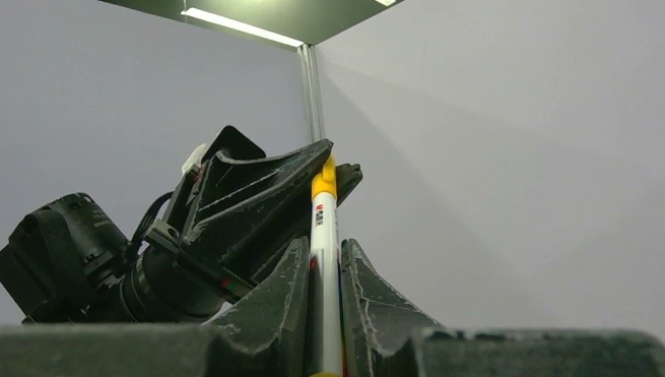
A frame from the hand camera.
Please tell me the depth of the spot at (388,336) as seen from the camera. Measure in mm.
70
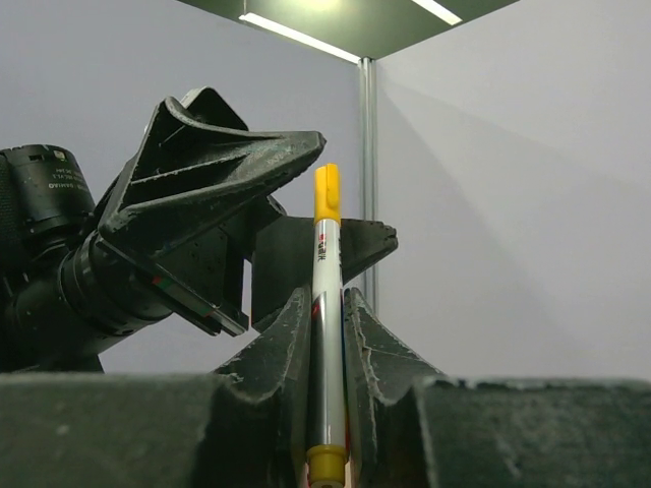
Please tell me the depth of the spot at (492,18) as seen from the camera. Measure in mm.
833
